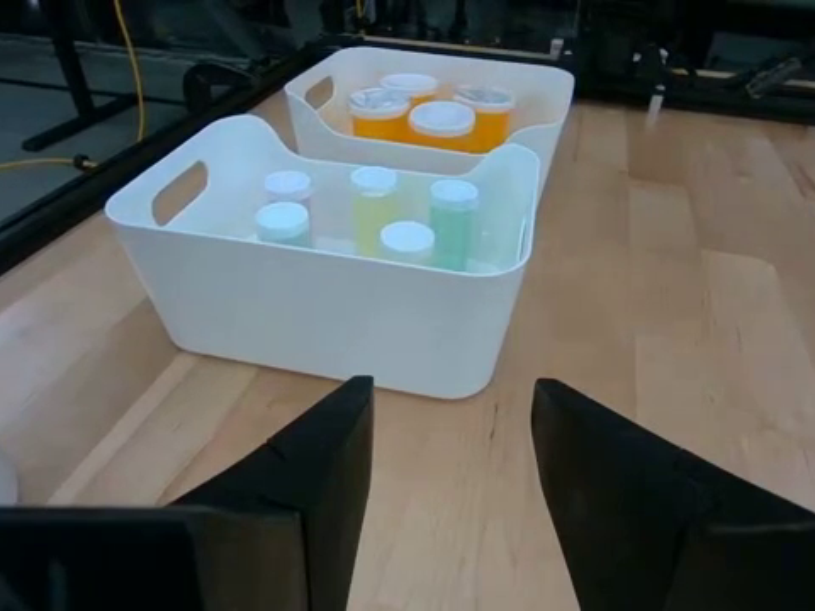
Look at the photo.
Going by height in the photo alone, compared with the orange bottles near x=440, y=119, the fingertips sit lower.
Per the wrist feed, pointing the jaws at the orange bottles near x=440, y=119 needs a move up.
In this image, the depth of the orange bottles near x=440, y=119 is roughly 376 mm.
